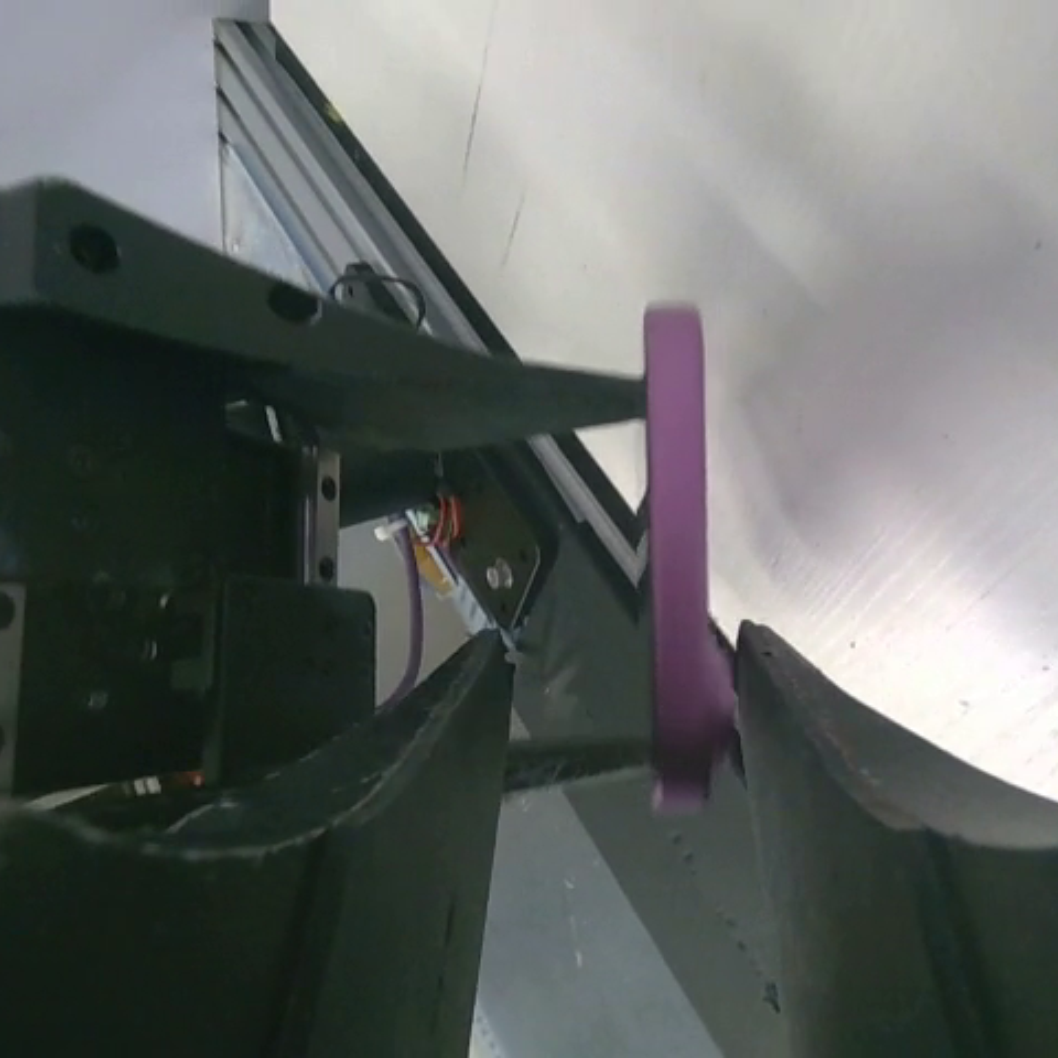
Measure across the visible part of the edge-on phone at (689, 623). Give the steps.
Actual size: about 7.0 cm
Edges: (677, 304), (696, 802)
Size in pixels = sqrt((696 - 677)^2 + (802 - 304)^2) = 498 px
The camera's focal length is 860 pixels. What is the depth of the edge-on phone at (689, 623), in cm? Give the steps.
Distance from the camera = focal length * actual size / size in pixels = 860 * 7.0 / 498 = 12.1 cm
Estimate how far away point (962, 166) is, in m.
0.187
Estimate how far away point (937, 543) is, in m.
0.218
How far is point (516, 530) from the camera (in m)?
0.374
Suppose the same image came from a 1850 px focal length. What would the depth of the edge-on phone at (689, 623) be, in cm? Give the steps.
Distance from the camera = focal length * actual size / size in pixels = 1850 * 7.0 / 498 = 26.0 cm
